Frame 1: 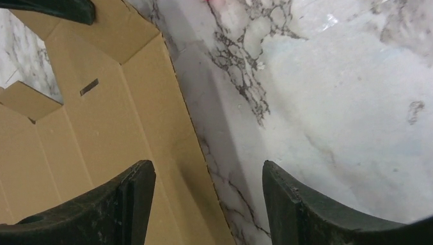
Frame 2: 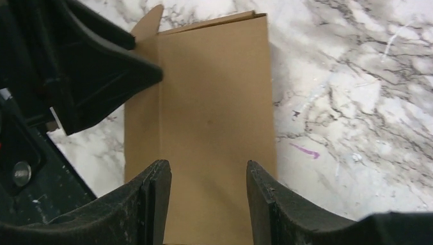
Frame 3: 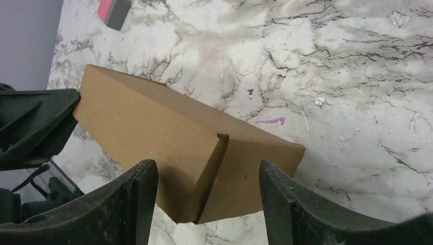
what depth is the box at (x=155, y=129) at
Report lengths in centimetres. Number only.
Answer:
16.6
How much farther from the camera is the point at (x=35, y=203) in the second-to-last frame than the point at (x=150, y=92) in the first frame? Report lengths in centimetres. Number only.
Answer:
16.0
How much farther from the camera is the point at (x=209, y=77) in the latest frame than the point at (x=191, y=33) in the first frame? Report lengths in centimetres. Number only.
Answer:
7.6
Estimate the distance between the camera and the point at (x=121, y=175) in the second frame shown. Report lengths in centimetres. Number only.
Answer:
30.0
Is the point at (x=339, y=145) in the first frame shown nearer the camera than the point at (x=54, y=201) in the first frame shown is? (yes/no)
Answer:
yes
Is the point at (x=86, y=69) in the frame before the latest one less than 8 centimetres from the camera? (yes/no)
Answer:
no
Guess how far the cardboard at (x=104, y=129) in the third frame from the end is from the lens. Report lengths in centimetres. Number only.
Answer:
20.5
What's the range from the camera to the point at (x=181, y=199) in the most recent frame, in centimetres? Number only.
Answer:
13.7
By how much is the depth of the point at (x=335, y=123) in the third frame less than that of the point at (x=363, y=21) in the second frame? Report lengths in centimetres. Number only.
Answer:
4.7
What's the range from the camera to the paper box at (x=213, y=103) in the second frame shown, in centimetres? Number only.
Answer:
21.6
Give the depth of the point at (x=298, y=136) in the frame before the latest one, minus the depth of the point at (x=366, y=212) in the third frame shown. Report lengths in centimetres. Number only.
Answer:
7.3
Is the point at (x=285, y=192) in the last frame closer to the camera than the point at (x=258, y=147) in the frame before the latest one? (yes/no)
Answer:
yes
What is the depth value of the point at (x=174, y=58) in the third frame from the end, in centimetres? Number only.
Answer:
20.6
